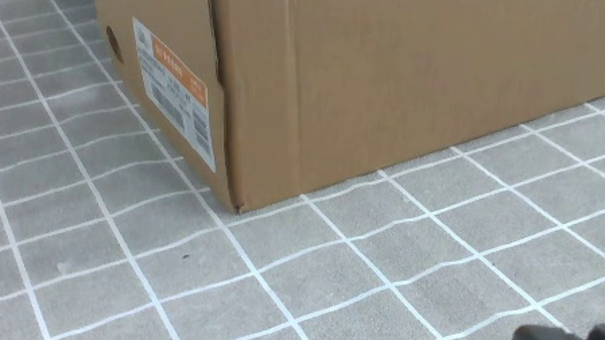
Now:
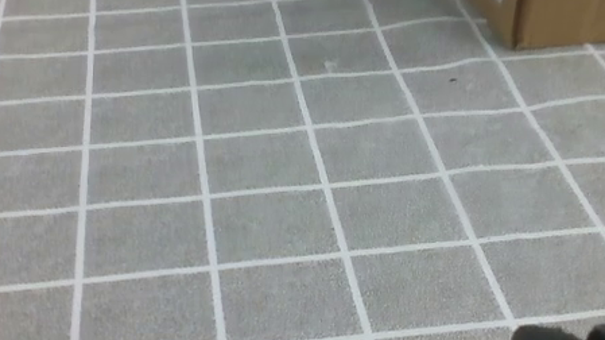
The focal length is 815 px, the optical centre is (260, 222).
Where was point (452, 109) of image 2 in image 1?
[187, 288]
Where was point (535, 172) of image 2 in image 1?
[272, 337]
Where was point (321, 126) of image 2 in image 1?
[60, 336]
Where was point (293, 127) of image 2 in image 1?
out of view
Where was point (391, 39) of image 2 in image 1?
[122, 226]
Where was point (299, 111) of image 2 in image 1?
[36, 325]
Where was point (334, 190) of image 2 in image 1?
out of view
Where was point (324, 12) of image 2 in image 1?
[52, 210]
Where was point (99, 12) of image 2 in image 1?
out of view
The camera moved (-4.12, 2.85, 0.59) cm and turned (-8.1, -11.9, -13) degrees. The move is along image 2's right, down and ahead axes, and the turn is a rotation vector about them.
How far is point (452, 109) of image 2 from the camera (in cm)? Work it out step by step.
In image 1: (187, 288)
Lens distortion: small
Without the rotation = (187, 288) rotated by (8.1, 11.9, 13) degrees = (356, 174)
Disparity in x = 356 - 452 = -96 px
Pixels from centre = 356 - 260 = 96 px
Depth = (focal length · move right - pixels from centre · move ahead) / disparity = (815 · (-4.12) - 96 · 0.59) / (-96) = (-3357.8 - 56.64) / (-96) = -3414.44 / (-96) = 35.6 cm
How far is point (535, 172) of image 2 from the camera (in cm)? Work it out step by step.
In image 1: (272, 337)
Lens distortion: small
Without the rotation = (272, 337) rotated by (8.1, 11.9, 13) degrees = (428, 242)
Disparity in x = 428 - 535 = -107 px
Pixels from centre = 428 - 260 = 168 px
Depth = (focal length · move right - pixels from centre · move ahead) / disparity = (815 · (-4.12) - 168 · 0.59) / (-107) = (-3357.8 - 99.12) / (-107) = -3456.92 / (-107) = 32.3 cm
